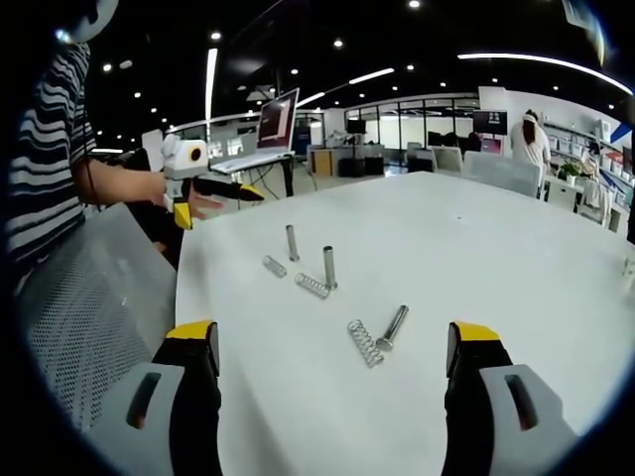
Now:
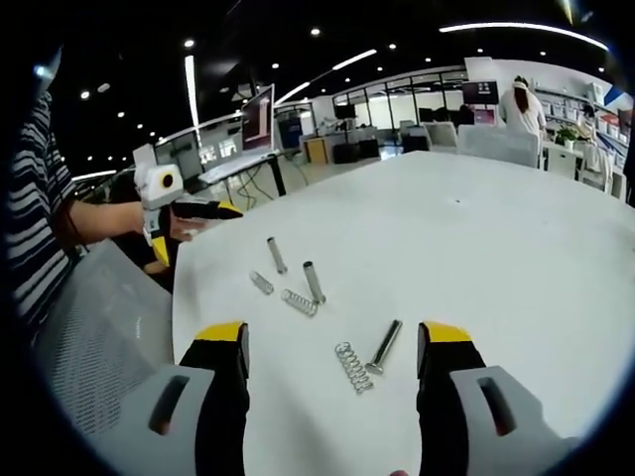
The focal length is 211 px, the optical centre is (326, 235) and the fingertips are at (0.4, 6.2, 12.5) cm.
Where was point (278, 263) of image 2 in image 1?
[292, 251]
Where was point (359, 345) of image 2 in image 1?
[370, 325]
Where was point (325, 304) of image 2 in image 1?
[337, 290]
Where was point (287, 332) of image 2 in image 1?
[300, 311]
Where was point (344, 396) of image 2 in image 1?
[357, 368]
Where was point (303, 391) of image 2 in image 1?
[316, 363]
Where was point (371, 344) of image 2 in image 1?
[381, 324]
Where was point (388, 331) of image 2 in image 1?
[397, 314]
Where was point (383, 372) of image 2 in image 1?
[393, 347]
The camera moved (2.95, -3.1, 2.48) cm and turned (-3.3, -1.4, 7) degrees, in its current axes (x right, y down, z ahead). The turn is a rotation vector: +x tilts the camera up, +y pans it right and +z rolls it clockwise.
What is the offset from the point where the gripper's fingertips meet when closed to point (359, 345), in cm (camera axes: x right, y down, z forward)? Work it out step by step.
Same point in image 1: (370, 325)
Lens distortion: too large to triangulate
Depth by eye ≈ 18.3 cm
Right of the camera ≈ 3.3 cm
Down from the camera ≈ 10.7 cm
Offset = (right, down, depth) − fingertips = (3.3, 10.7, 18.3) − (0.4, 6.2, 12.5) = (2.9, 4.5, 5.8) cm
If I closed now, would that point be between the fingertips? no
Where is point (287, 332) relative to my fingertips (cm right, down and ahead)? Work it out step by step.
Same point in image 1: (300, 311)
Lens distortion: too large to triangulate
Depth by eye ≈ 21.4 cm
Right of the camera ≈ -4.3 cm
Down from the camera ≈ 10.9 cm
Offset = (right, down, depth) − fingertips = (-4.3, 10.9, 21.4) − (0.4, 6.2, 12.5) = (-4.7, 4.7, 8.9) cm
If I closed now, would that point be between the fingertips? no
